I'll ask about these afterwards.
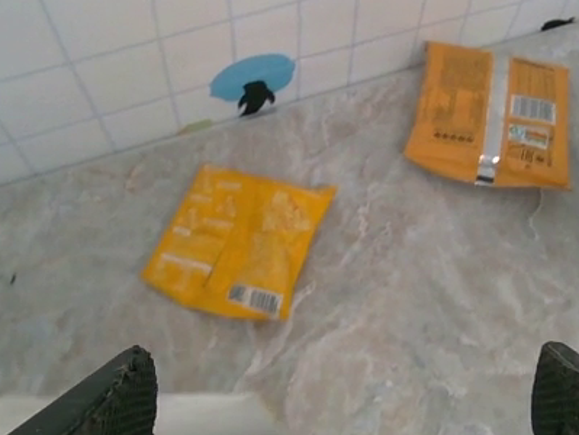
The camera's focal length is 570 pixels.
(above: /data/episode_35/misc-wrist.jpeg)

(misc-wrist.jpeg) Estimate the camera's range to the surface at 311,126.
58.1 cm

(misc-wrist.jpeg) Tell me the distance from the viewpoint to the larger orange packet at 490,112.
54.1 cm

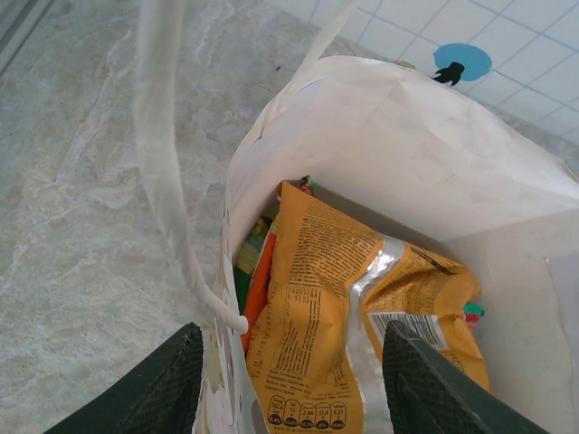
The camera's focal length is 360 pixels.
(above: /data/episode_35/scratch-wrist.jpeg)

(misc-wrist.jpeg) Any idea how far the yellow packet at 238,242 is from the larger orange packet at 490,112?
27.6 cm

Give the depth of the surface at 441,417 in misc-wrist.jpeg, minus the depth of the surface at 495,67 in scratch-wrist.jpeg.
-9.1 cm

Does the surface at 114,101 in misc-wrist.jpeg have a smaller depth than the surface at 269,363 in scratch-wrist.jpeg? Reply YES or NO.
NO

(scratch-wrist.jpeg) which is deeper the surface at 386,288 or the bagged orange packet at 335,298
The surface at 386,288

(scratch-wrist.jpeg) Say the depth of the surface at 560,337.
19.0 cm

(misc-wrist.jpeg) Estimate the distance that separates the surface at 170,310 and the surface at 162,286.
2.2 cm

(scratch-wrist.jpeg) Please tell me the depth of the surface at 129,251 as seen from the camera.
34.1 cm

